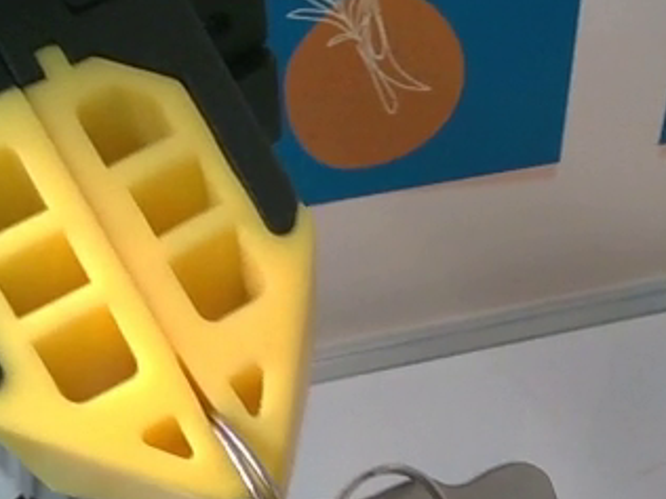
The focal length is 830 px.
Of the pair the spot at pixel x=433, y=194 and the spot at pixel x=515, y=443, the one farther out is the spot at pixel x=433, y=194.
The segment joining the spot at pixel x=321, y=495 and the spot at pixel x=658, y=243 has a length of 50.6cm.
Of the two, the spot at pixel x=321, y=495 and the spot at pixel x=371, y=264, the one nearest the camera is the spot at pixel x=321, y=495.
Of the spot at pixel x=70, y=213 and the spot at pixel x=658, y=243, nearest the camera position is the spot at pixel x=70, y=213.
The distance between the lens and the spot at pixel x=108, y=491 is 10.4cm.
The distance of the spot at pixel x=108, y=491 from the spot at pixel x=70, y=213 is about 3.6cm.
